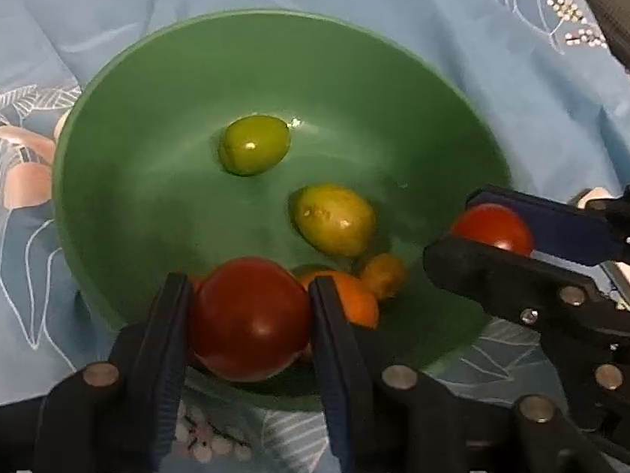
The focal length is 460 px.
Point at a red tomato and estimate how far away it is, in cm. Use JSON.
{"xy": [252, 314], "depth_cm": 10.2}
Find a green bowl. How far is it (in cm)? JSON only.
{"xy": [148, 202], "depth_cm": 24.6}
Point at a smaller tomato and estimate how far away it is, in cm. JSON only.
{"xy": [360, 304], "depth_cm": 19.1}
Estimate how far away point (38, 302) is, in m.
0.20
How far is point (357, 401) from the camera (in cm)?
7.3
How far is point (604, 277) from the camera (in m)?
0.26
